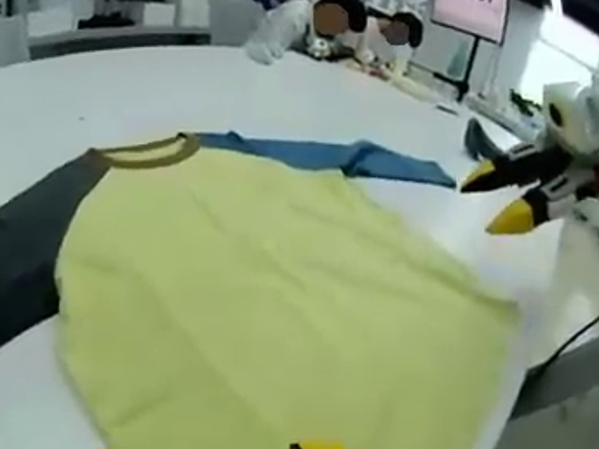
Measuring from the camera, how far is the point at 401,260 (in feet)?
1.138

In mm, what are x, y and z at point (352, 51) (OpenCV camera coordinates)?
(293, -837, 1649)

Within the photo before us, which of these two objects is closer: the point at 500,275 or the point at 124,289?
the point at 124,289

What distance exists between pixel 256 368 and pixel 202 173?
0.232 m

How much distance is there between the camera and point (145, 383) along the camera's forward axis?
0.174 meters

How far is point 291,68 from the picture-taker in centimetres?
106.9

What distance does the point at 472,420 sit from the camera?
217 mm

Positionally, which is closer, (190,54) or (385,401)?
(385,401)

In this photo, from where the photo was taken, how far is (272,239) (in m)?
0.313

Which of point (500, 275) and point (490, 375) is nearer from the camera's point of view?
point (490, 375)

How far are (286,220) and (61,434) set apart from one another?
25.8 centimetres

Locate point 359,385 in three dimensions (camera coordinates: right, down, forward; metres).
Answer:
(0.042, 0.099, 0.217)

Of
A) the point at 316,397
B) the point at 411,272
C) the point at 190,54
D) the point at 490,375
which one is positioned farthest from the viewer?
the point at 190,54

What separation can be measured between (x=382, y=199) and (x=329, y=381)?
0.281 m

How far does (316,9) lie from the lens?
5.457 ft

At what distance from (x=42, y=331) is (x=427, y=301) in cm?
29.8

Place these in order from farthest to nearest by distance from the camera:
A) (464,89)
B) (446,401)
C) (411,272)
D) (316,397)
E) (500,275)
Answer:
1. (464,89)
2. (500,275)
3. (411,272)
4. (446,401)
5. (316,397)

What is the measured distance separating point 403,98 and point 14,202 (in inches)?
45.77

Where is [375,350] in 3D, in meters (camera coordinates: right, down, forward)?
(0.056, 0.085, 0.245)

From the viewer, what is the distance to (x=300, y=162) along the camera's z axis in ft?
1.505

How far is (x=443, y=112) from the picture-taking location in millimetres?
1225

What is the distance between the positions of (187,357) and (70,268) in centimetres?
10.9

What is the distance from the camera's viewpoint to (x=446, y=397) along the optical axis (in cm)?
22.8
